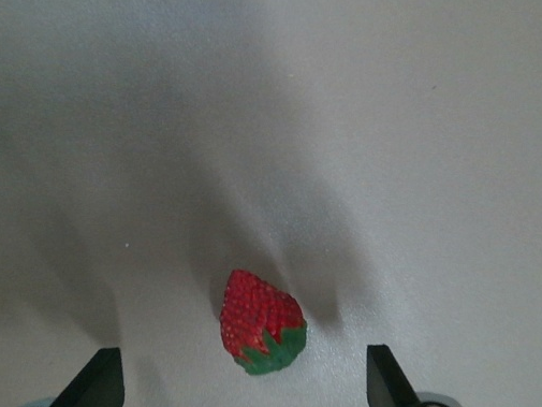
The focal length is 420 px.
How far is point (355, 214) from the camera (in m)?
0.171
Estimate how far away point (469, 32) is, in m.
0.169
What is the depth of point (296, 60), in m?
0.164
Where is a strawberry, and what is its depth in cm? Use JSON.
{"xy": [262, 319], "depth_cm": 14.4}
